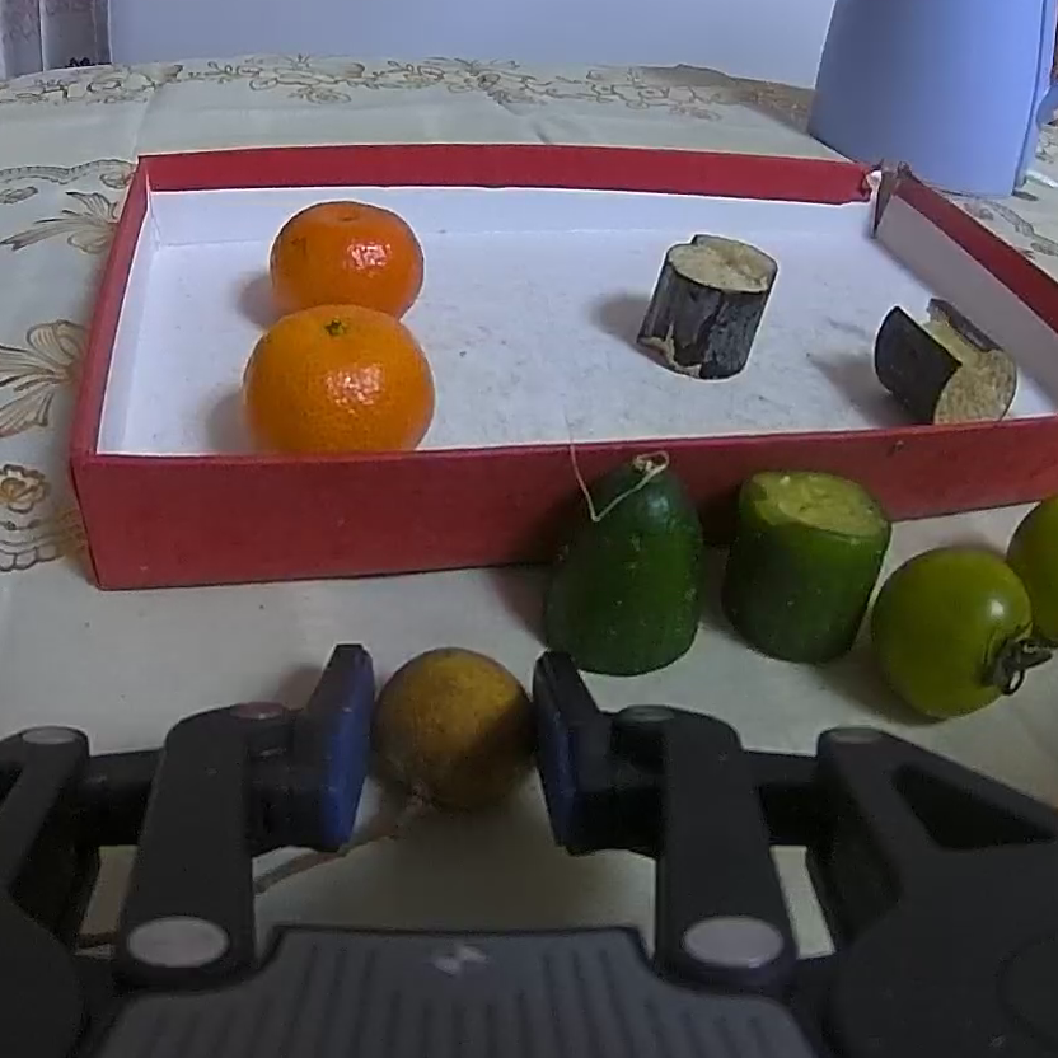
Moving from the small yellow-brown fruit at column 453, row 722 to the blue kettle at column 932, row 74, does the horizontal pixel coordinate increase?
=> yes
To approach the blue kettle at column 932, row 74 from the side away from the small yellow-brown fruit at column 453, row 722, do I come in from the right or left, in the camera view?
=> right
With a depth crop keeping only points farther than some threshold, which of the blue kettle at column 932, row 74 or the small yellow-brown fruit at column 453, row 722 could be kept while the other is removed?
=> the blue kettle
